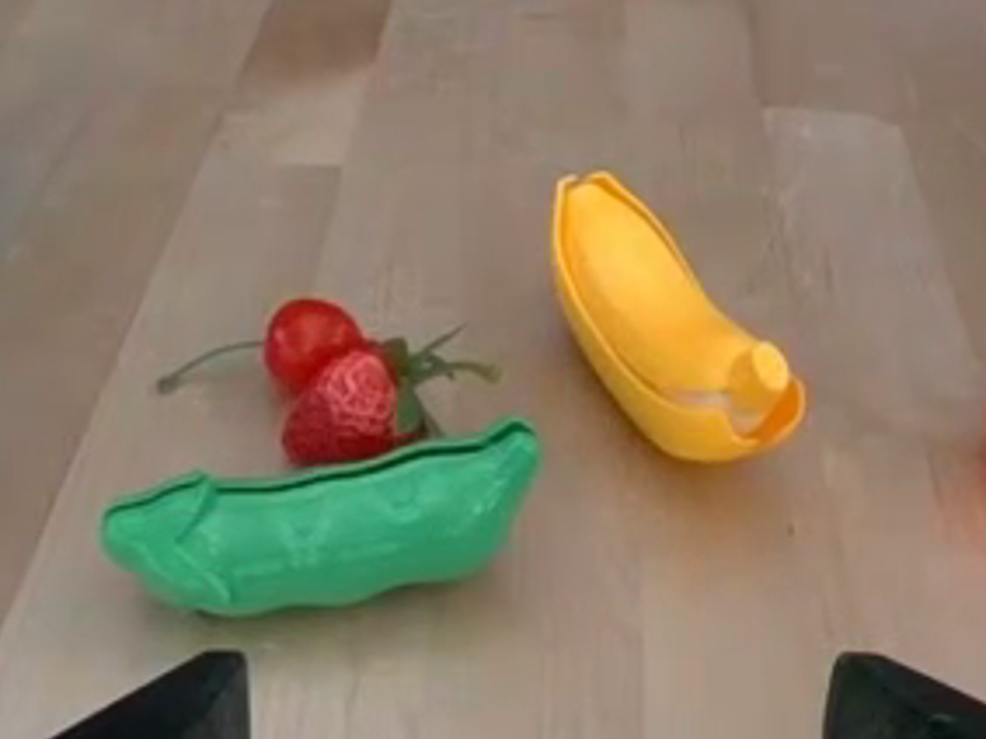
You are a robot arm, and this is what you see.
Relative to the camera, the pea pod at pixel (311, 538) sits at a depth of 0.23 m.
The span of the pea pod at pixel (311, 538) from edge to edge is 0.03 m.
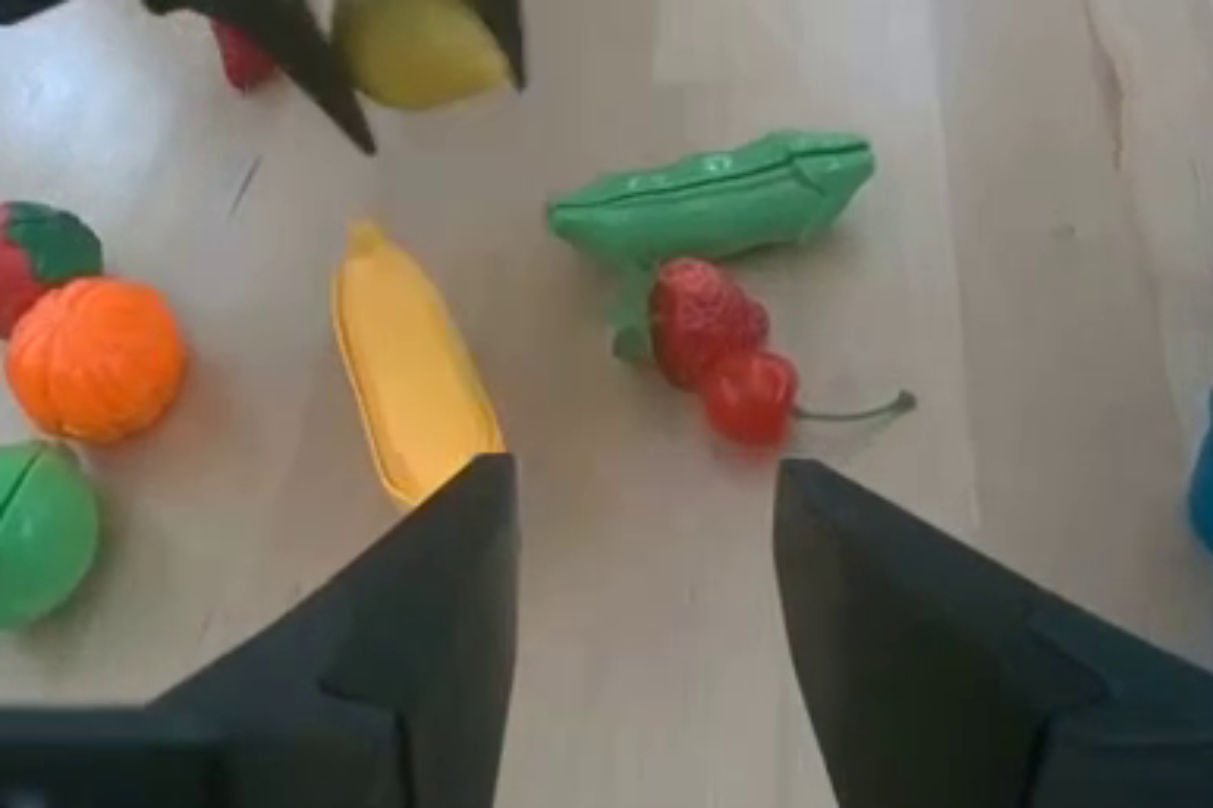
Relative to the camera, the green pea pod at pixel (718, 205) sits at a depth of 0.29 m.
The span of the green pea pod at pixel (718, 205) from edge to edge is 0.03 m.
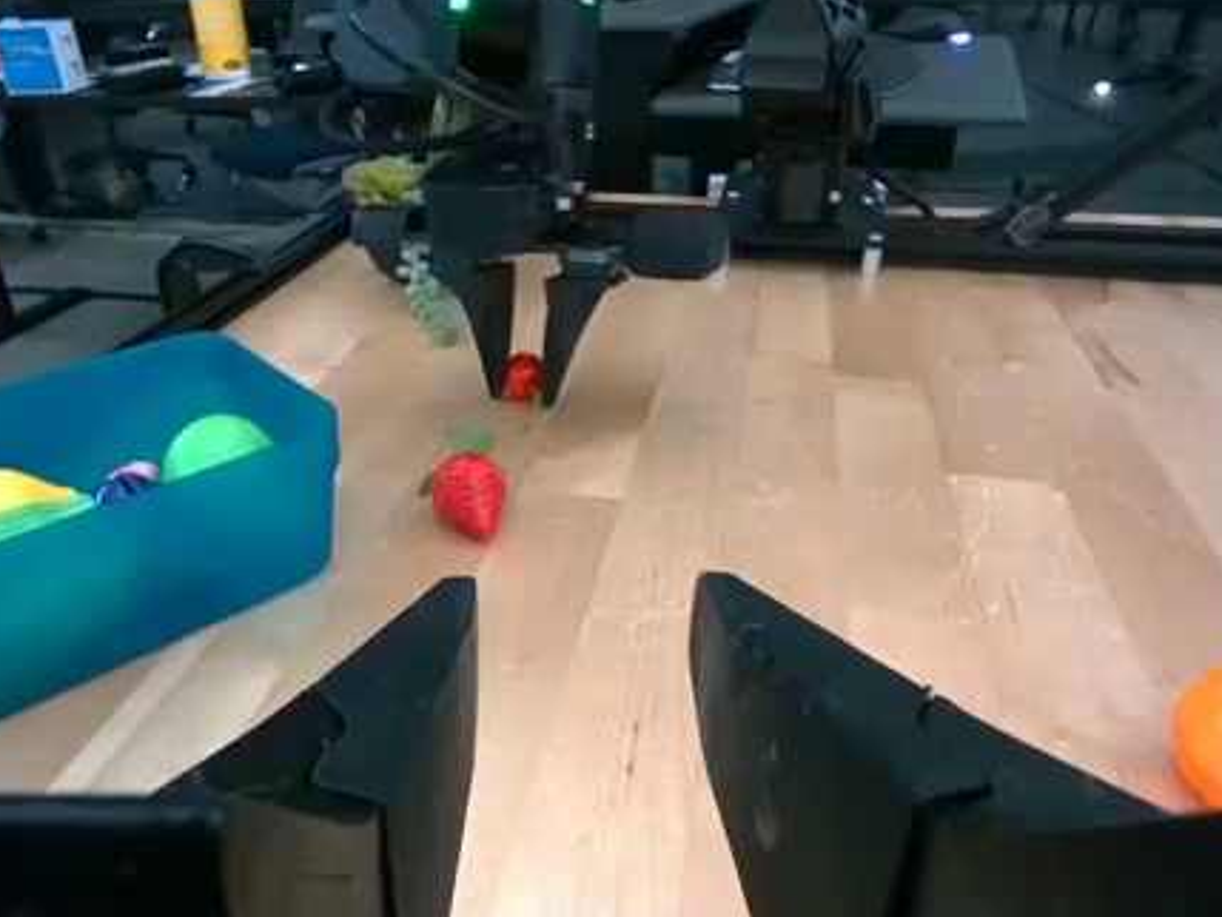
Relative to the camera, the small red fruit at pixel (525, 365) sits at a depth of 0.49 m.
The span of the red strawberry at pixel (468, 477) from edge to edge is 0.03 m.
